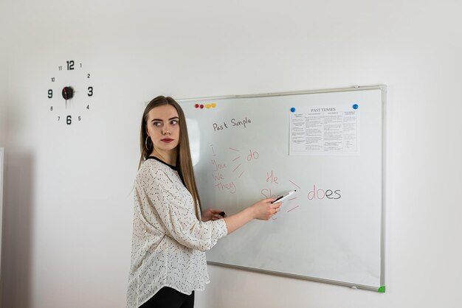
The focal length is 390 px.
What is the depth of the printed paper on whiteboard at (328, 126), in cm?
163.8
